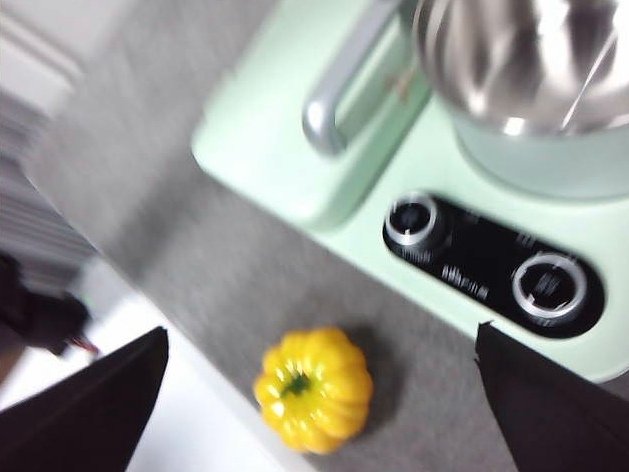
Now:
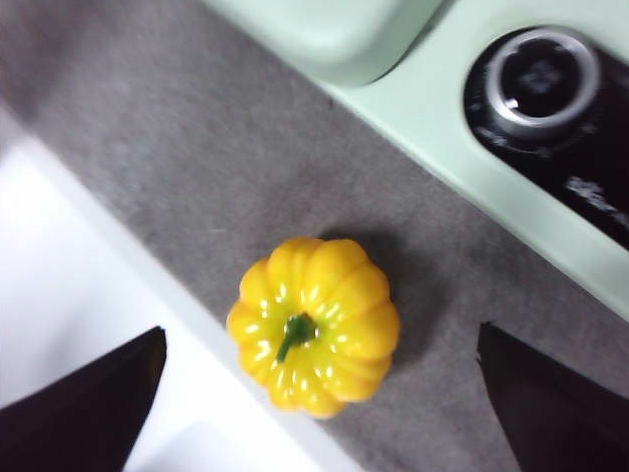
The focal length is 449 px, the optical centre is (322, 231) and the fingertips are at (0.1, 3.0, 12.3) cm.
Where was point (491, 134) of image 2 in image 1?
[400, 252]
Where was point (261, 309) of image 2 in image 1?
[276, 374]
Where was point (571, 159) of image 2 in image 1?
[444, 258]
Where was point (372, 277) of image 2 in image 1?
[348, 347]
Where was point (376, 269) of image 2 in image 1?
[352, 344]
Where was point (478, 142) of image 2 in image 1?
[396, 258]
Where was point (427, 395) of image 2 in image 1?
[401, 444]
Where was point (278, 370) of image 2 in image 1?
[286, 417]
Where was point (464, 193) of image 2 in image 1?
[400, 290]
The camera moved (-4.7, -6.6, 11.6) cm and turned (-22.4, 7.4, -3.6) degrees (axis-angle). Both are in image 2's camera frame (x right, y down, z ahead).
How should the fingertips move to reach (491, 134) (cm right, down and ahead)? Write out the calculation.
In image 1: (400, 252)
Lens distortion: small
Without the rotation = (400, 252) rotated by (22.4, -7.4, 3.6) degrees = (348, 74)
Disparity in x = 348 - 491 = -143 px
Pixels from centre = 348 - 322 = 26 px
Depth = (focal length × move right - pixels from centre × move ahead) / disparity = (449 × (-4.7) - 26 × 11.6) / (-143) = (-2110.3 - 301.6) / (-143) = -2411.9 / (-143) = 16.9 cm
Right of the camera = (x - centre x) × depth / focal length = (491 - 322) × 16.9 / 449 = 6.4 cm
Down from the camera = (y - centre y) × depth / focal length = (134 - 231) × 16.9 / 449 = -3.7 cm
From the fingertips = (right, down, depth) - fingertips = (6.4, -3.7, 16.9) - (0.1, 3.0, 12.3) = (6.3, -6.7, 4.6) cm
Would the fingertips close on that exact spot? no
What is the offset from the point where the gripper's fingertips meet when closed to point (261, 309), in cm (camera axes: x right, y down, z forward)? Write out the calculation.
In image 1: (276, 374)
Lens distortion: small
Without the rotation = (276, 374) rotated by (22.4, -7.4, 3.6) degrees = (216, 190)
Disparity in y = 190 - 309 = -119 px
Pixels from centre = 190 - 231 = -41 px
Depth = (focal length × move down - pixels from centre × move ahead) / disparity = (449 × (-6.6) - (-41) × 11.6) / (-119) = (-2963.4 - (-475.6)) / (-119) = -2487.8 / (-119) = 20.9 cm
Right of the camera = (x - centre x) × depth / focal length = (261 - 322) × 20.9 / 449 = -2.8 cm
Down from the camera = (y - centre y) × depth / focal length = (309 - 231) × 20.9 / 449 = 3.6 cm
From the fingertips = (right, down, depth) - fingertips = (-2.8, 3.6, 20.9) - (0.1, 3.0, 12.3) = (-2.9, 0.6, 8.6) cm
Would the fingertips close on that exact spot? no
